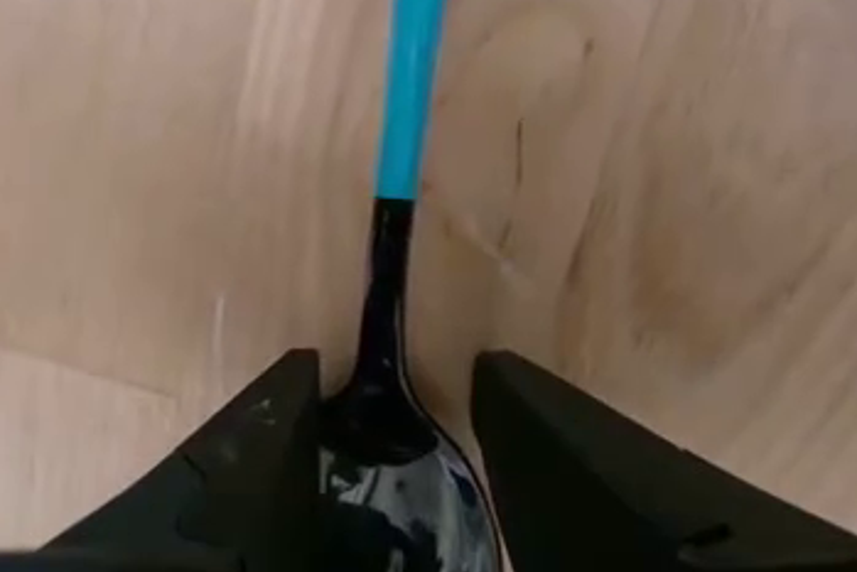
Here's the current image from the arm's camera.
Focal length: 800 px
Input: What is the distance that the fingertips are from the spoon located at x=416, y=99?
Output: 1.6 in
